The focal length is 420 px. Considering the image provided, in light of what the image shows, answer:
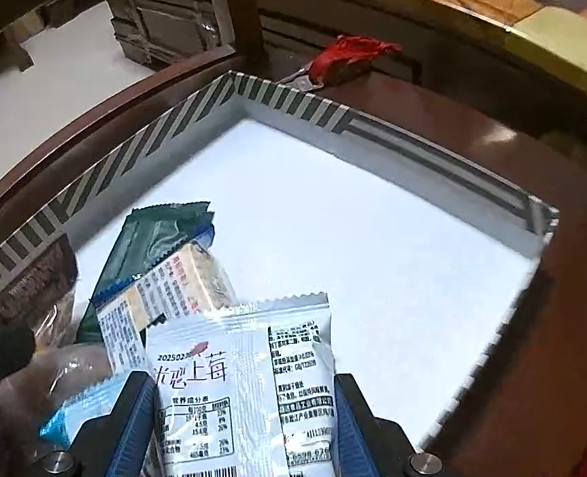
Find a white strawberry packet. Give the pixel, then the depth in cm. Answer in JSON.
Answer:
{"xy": [245, 412], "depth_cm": 10.1}

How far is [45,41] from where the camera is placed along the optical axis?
1692mm

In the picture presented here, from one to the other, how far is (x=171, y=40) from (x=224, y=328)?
1.064 m

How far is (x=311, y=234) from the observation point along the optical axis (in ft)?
0.720

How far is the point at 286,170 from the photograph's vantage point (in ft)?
0.824

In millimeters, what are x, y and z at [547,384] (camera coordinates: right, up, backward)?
(117, -61, -156)

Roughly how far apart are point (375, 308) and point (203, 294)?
8.2 cm

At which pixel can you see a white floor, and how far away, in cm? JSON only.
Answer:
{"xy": [347, 249], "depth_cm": 21.1}

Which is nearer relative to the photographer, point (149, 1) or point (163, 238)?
point (163, 238)

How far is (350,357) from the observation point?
175 mm

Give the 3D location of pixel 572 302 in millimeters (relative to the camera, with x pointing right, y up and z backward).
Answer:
(144, -28, -178)

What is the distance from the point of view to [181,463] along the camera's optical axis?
94 mm

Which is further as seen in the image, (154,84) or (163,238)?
(154,84)

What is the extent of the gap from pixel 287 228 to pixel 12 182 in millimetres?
244

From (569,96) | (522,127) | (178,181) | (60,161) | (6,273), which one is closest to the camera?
(6,273)

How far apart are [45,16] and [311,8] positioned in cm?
200.9

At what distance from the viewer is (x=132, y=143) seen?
0.238 meters

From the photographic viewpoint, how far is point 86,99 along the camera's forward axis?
1210 millimetres

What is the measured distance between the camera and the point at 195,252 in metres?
0.163
